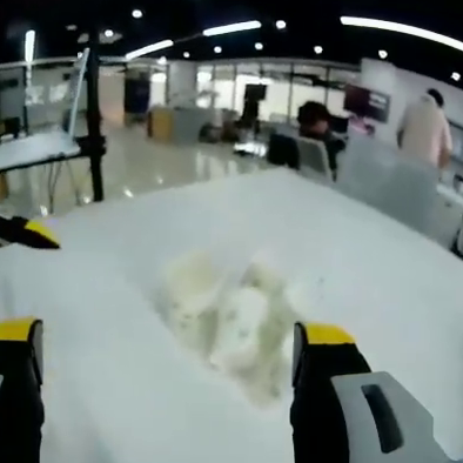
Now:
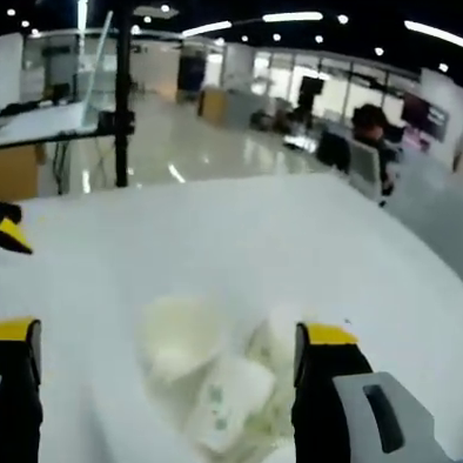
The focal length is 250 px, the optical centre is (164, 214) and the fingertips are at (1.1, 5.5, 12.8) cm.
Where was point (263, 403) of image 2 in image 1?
[267, 318]
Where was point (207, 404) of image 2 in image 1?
[224, 323]
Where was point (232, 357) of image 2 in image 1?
[233, 290]
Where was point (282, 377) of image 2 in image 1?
[273, 298]
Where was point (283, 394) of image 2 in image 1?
[279, 308]
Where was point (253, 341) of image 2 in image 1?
[245, 279]
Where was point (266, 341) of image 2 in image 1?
[256, 274]
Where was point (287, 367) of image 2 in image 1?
[275, 289]
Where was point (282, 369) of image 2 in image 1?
[273, 291]
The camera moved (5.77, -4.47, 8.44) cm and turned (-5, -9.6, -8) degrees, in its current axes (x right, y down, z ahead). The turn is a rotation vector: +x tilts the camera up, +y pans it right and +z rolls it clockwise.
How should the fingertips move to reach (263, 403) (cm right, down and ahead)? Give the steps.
In image 1: (267, 318)
Lens distortion: too large to triangulate
Estimated depth ≈ 15.2 cm
Right of the camera ≈ 8.3 cm
Down from the camera ≈ 15.9 cm
Offset = (right, down, depth) - fingertips = (8.3, 15.9, 15.2) - (1.1, 5.5, 12.8) = (7.2, 10.4, 2.4) cm
Would closing now pinch that exact spot? no
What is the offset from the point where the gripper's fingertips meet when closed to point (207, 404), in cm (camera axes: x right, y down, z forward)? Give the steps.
In image 1: (224, 323)
Lens distortion: too large to triangulate
Estimated depth ≈ 15.5 cm
Right of the camera ≈ 3.4 cm
Down from the camera ≈ 15.3 cm
Offset = (right, down, depth) - fingertips = (3.4, 15.3, 15.5) - (1.1, 5.5, 12.8) = (2.3, 9.8, 2.7) cm
Would closing now pinch that exact spot? no
